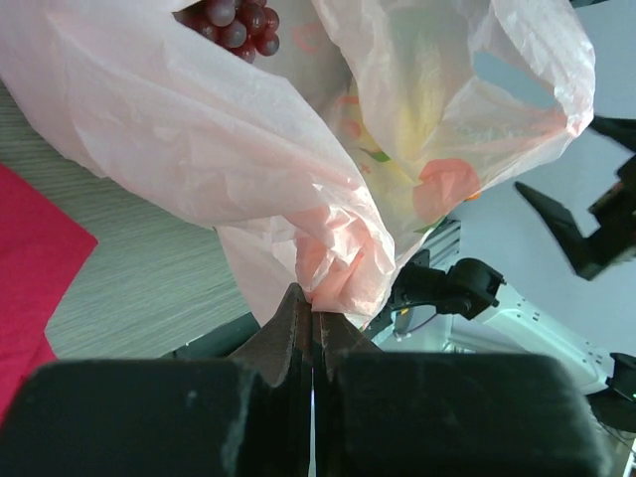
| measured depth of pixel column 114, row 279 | 27 centimeters. |
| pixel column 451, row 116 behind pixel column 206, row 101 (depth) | 19 centimeters. |
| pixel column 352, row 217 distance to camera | 12 centimeters. |
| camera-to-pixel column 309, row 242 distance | 12 centimeters. |
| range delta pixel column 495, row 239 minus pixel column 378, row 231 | 76 centimeters. |
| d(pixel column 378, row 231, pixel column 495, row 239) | 85 centimeters. |
